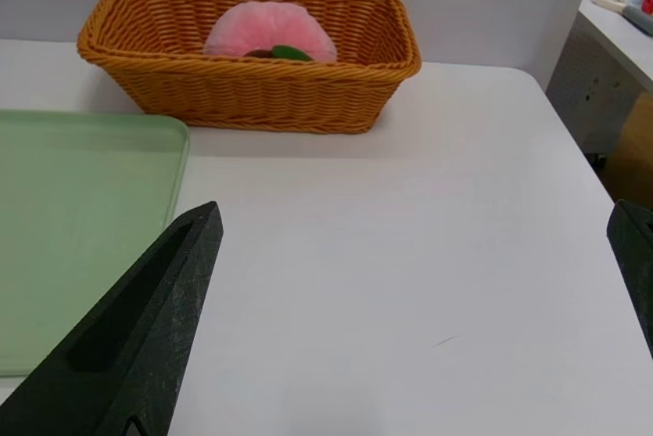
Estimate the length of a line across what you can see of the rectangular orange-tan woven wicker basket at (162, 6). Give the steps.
Physical size ≈ 28.6 cm
Edges: (78, 39), (419, 68)
Size in the image = √((419 - 78)² + (68 - 39)²) = 342 px
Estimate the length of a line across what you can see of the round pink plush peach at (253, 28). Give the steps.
Physical size ≈ 10.0 cm
Edges: (213, 26), (326, 33)
Size in the image = √((326 - 213)² + (33 - 26)²) = 113 px
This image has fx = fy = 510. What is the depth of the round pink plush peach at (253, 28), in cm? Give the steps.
Distance = focal length · physical size / size in the image = 510 · 10.0 / 113 = 45.1 cm
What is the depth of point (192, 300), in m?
0.102
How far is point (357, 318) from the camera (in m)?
0.360
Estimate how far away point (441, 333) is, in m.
0.360
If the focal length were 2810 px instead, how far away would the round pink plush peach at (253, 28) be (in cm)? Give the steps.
Distance = focal length · physical size / size in the image = 2810 · 10.0 / 113 = 248.7 cm
